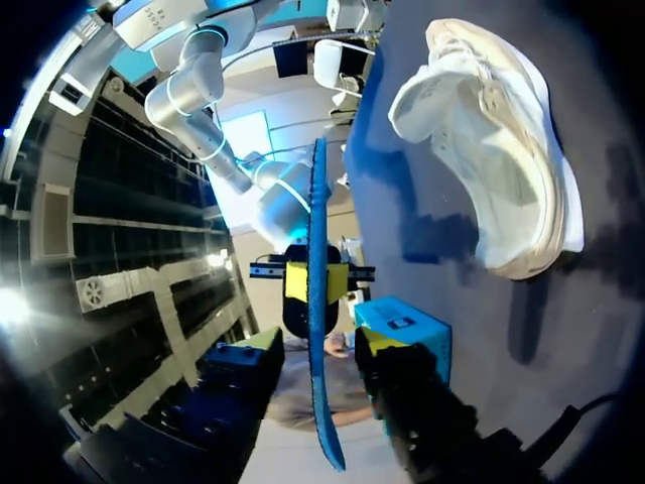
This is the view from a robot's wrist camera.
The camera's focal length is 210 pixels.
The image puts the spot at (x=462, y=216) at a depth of 27.7 centimeters.
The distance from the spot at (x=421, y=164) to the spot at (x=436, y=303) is 28.4 centimeters.
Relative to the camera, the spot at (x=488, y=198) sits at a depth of 14.2 centimeters.
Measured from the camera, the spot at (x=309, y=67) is 188.1 centimeters away.
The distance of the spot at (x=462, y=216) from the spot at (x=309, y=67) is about 267.2 centimeters.
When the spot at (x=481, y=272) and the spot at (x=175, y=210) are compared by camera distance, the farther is the spot at (x=175, y=210).
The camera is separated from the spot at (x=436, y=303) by 39.4 centimeters.
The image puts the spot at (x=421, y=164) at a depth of 35.8 centimeters.
